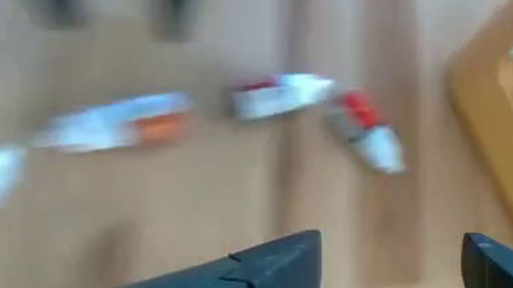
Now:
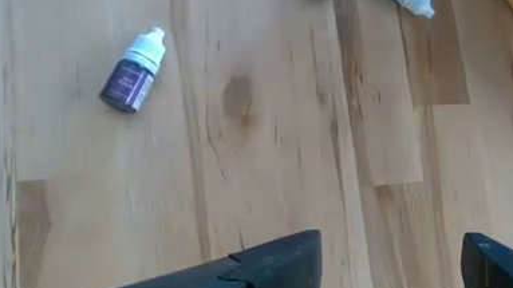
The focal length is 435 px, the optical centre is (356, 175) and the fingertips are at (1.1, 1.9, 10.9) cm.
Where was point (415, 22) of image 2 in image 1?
[376, 177]
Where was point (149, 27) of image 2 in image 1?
out of view
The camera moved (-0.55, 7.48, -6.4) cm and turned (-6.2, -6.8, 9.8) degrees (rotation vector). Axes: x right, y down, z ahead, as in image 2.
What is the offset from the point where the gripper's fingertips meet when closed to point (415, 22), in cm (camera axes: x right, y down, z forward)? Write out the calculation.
Same point in image 1: (376, 177)
Lens distortion: small
Without the rotation = (376, 177) rotated by (6.2, 6.8, -9.8) degrees = (424, 122)
Shift in y = 122 - 22 = 100 px
Pixels from centre = 122 - 175 = -53 px
Depth = (focal length * move down - pixels from centre * move ahead) / shift = (435 * 7.48 - (-53) * (-6.4)) / 100 = (3253.8 - 339.2) / 100 = 2914.6 / 100 = 29.1 cm
Right of the camera = (x - centre x) * depth / focal length = (415 - 356) * 29.1 / 435 = 3.9 cm
Down from the camera = (y - centre y) * depth / focal length = (22 - 175) * 29.1 / 435 = -10.2 cm
From the fingertips = (right, down, depth) - fingertips = (3.9, -10.2, 29.1) - (1.1, 1.9, 10.9) = (2.8, -12.1, 18.2) cm
Would closing now pinch that exact spot? no
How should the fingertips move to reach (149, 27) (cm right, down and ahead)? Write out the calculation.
Same point in image 1: out of view, so can't triangulate
Depth by eye ~ 24.3 cm
Right of the camera ~ -11.7 cm
Down from the camera ~ -8.4 cm
From the fingertips = (right, down, depth) - fingertips = (-11.7, -8.4, 24.3) - (1.1, 1.9, 10.9) = (-12.8, -10.3, 13.4) cm
Would closing now pinch that exact spot? no
